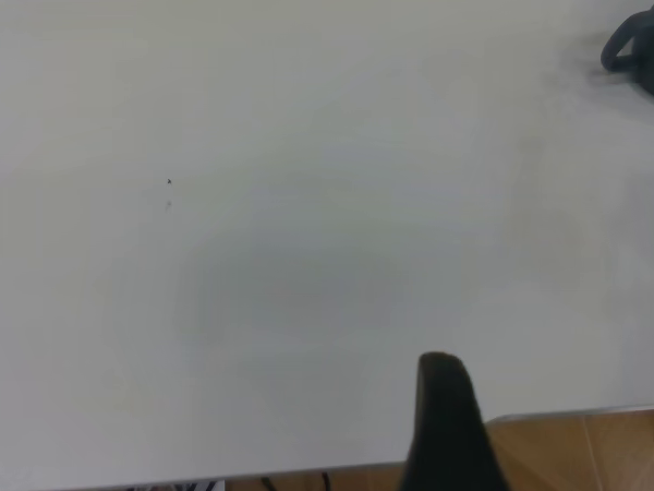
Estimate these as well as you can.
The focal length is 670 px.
how far apart the spot at pixel column 609, row 397 and the cup at column 640, row 49
(Unit: mm)
Answer: 289 millimetres
If I'm looking through this camera, how far away is the cup at column 640, row 49? (Unit: mm)
Answer: 558 millimetres
How far away from the viewer does the spot at pixel column 270, row 300 sit? (Unit: mm)
Answer: 503 millimetres
Which sits further from the lens, the spot at pixel column 31, row 144 or the spot at pixel column 8, row 438?
Answer: The spot at pixel column 31, row 144
Camera-wise, the spot at pixel column 468, row 177 or the spot at pixel column 321, row 467, which is closer?
Answer: The spot at pixel column 321, row 467
How far does the spot at pixel column 609, row 397 lie from the point of view of this shot? (Unit: mm)
Answer: 469 millimetres
Is the spot at pixel column 326, row 308 out past 250 millimetres from the camera? (Y/N)
Answer: Y
